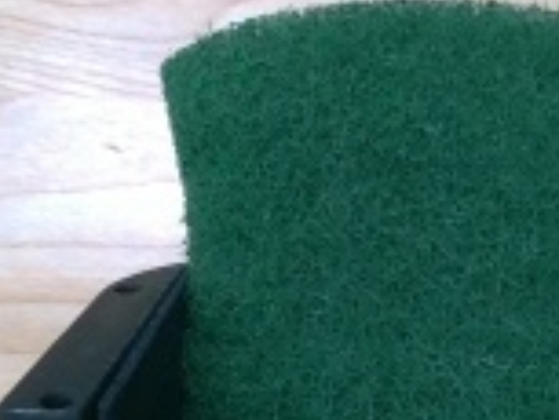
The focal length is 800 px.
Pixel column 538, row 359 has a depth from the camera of 7.9 cm.
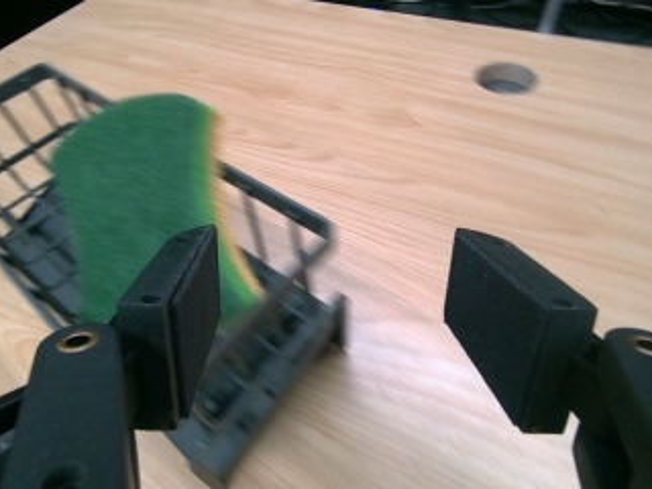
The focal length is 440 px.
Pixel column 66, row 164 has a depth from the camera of 17.0 cm.
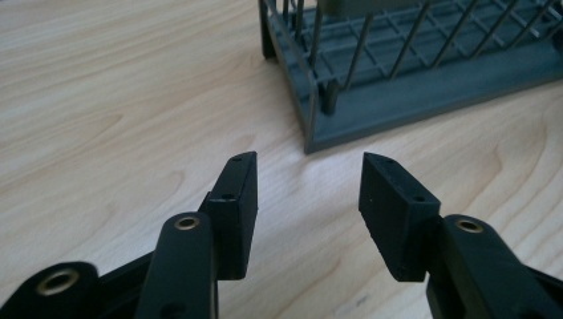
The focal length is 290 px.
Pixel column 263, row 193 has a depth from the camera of 17.3 cm.
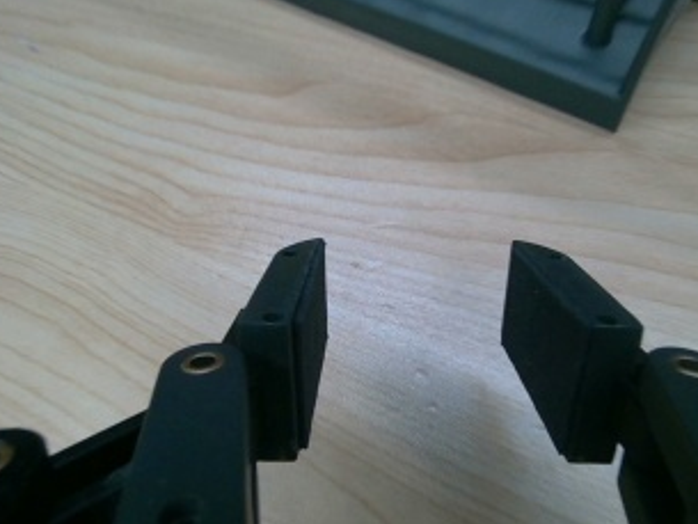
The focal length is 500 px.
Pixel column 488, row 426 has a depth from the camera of 11.6 cm.
